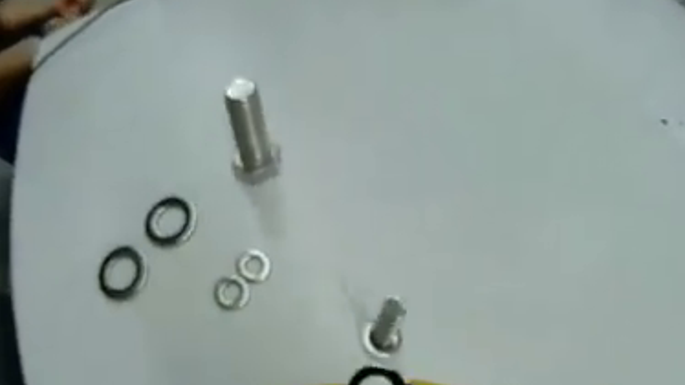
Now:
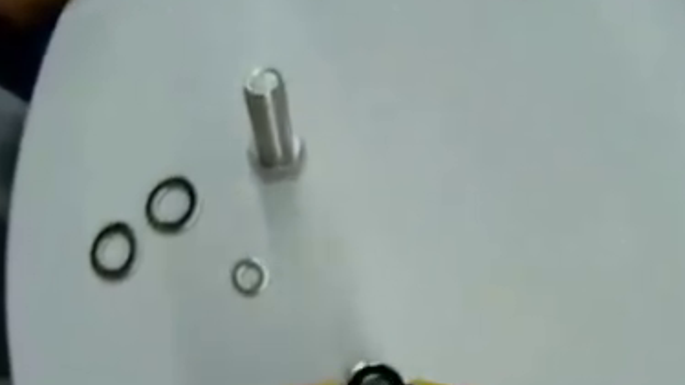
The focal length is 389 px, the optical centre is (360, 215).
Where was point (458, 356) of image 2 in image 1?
[455, 299]
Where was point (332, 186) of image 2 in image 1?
[310, 179]
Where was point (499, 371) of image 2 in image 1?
[495, 306]
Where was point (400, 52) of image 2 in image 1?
[346, 63]
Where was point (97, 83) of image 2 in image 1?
[78, 133]
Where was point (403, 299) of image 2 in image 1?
[394, 260]
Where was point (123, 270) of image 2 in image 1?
[131, 289]
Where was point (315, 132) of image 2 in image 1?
[286, 139]
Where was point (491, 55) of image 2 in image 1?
[426, 52]
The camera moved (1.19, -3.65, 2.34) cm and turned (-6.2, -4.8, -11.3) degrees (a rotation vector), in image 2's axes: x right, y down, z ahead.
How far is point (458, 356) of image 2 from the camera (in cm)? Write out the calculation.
In image 1: (455, 299)
Lens distortion: too large to triangulate
Depth ≈ 18.7 cm
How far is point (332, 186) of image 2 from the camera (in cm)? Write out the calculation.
In image 1: (310, 179)
Lens distortion: small
Without the rotation = (310, 179) rotated by (6.2, 4.8, 11.3) degrees = (354, 131)
Disparity in y = 131 − 186 = -55 px
Pixels from centre = 131 − 215 = -84 px
Depth = (focal length × move down − pixels from centre × move ahead) ÷ disparity = (389 × (-3.65) − (-84) × 2.34) ÷ (-55) = (-1419.85 − (-196.56)) ÷ (-55) = -1223.29 ÷ (-55) = 22.2 cm
